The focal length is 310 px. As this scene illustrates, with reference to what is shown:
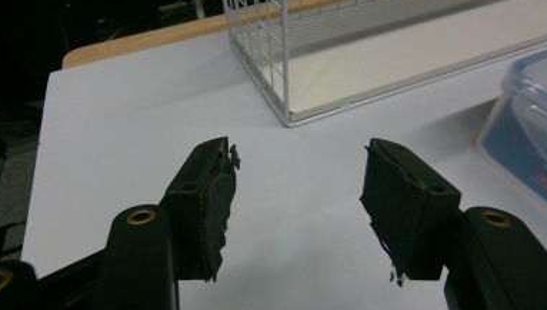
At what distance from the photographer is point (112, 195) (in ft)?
0.77

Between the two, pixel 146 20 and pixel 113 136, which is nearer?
pixel 113 136

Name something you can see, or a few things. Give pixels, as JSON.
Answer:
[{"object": "clear container", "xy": [534, 137]}, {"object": "wire rack", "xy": [339, 46]}]

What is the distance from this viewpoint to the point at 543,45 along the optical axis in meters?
0.33

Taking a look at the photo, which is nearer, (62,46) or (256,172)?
(256,172)

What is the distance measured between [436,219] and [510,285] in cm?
2.4

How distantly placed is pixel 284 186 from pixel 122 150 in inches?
5.77

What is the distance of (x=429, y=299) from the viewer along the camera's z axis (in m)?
0.17

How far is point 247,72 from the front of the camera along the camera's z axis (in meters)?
0.33

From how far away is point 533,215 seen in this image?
202mm

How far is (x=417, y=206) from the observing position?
77mm

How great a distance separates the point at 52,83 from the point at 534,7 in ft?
1.85

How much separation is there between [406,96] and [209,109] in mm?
186

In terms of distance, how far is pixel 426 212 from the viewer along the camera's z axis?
7.5 centimetres

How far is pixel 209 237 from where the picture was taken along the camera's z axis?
0.08 m

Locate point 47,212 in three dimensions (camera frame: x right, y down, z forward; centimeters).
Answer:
(-16.8, 4.2, 22.7)

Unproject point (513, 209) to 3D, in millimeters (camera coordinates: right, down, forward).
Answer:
(159, 36, 206)
